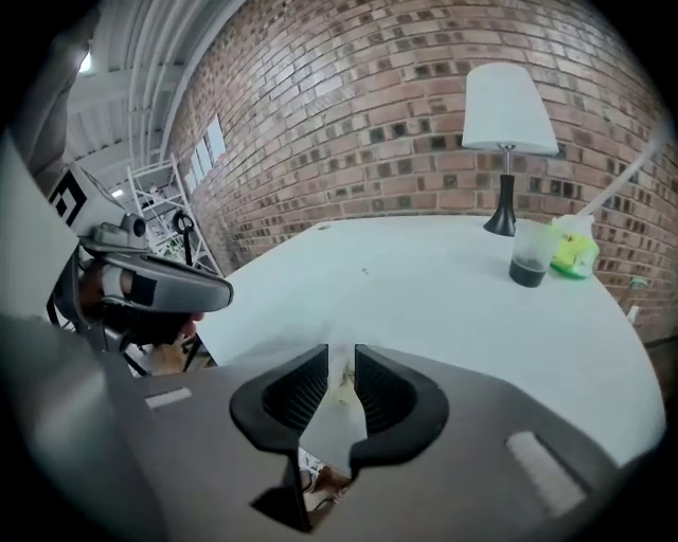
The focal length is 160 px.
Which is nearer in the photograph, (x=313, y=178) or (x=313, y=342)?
(x=313, y=342)

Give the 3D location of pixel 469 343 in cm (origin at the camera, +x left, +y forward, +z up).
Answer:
(-12.0, 11.7, -7.2)

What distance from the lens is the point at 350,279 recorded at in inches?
10.02

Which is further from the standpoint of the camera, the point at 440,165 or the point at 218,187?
the point at 218,187

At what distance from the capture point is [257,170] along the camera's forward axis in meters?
0.732

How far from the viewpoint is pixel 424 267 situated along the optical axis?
239 mm

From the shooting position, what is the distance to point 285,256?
0.414 metres

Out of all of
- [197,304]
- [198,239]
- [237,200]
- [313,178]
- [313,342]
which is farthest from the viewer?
[198,239]

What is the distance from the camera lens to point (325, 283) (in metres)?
0.261

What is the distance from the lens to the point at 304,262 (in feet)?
1.170

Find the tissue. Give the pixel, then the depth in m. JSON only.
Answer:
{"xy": [340, 376], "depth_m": 0.131}

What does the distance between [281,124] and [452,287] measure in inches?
33.29

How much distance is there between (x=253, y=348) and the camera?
6.58 inches

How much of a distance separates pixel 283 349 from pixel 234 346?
0.262ft

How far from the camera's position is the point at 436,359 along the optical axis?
0.381 ft

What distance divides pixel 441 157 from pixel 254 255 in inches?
51.53

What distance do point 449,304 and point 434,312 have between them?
24 mm

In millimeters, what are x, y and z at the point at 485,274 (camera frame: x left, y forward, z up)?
(-210, 185, -11)
